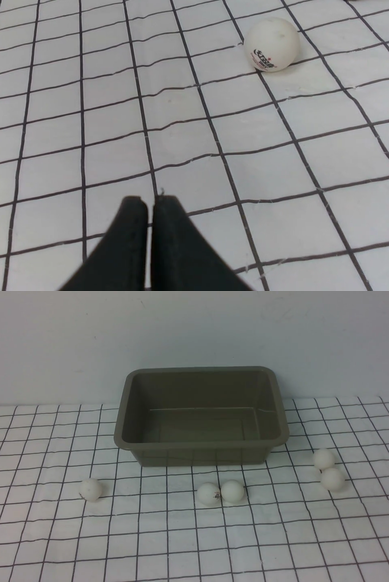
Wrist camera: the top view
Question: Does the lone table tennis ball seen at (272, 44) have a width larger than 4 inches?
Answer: No.

